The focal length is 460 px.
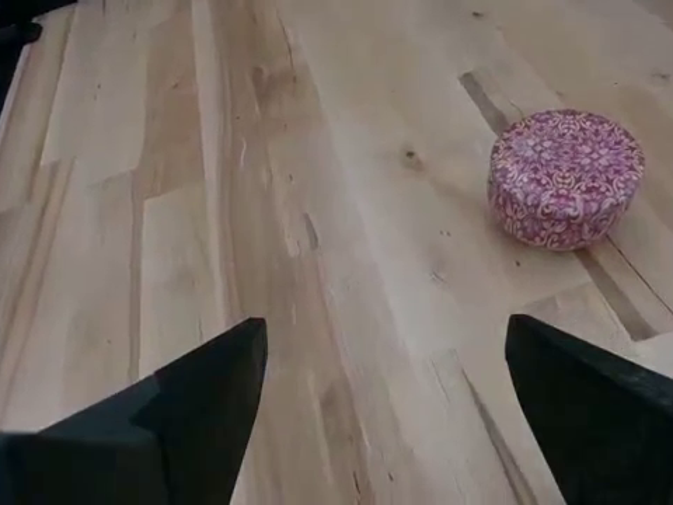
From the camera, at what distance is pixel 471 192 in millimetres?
244

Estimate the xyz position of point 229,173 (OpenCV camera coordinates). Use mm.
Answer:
(-69, -51, 296)

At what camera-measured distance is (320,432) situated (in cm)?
19.4

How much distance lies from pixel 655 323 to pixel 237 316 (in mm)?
191

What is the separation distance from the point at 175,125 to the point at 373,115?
0.489 feet

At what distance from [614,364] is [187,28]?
1.464 feet

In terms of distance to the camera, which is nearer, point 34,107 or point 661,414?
point 661,414

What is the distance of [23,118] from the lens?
0.39 metres

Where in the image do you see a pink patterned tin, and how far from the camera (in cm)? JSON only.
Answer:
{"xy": [565, 174], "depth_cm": 18.8}

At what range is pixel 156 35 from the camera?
421mm

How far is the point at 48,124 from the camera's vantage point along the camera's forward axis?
1.244 feet

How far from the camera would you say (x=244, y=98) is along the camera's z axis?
0.34 meters

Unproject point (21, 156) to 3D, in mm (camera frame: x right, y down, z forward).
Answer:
(-248, -76, 360)

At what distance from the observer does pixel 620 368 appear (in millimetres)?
75

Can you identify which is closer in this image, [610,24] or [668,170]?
[668,170]

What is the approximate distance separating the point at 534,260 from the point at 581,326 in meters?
0.04

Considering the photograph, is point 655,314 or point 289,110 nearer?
point 655,314

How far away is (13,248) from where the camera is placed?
11.92 inches
